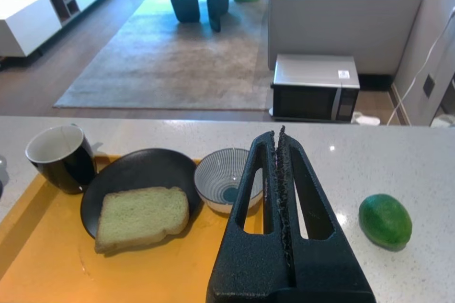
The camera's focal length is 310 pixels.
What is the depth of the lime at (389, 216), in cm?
43.9
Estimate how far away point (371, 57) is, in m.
2.03
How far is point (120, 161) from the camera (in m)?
0.56
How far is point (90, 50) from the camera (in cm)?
274.3
